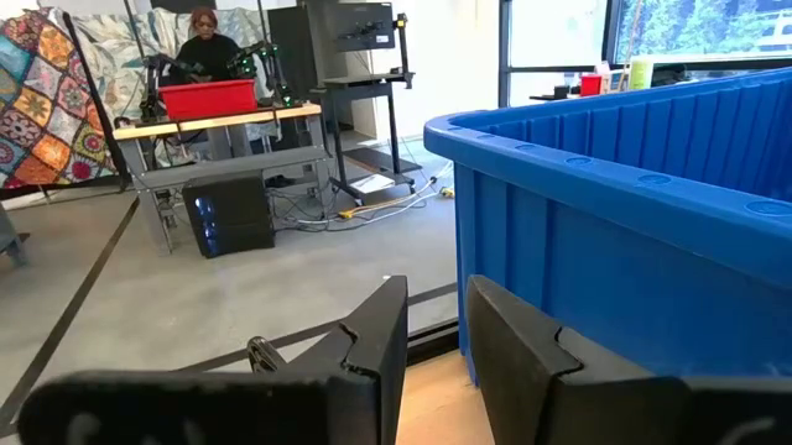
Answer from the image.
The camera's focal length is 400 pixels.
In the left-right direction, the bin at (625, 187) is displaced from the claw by 5.9 cm to the right.
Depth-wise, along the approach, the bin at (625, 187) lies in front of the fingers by 2.2 cm.
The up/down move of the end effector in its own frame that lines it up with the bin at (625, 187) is 2.5 cm up.
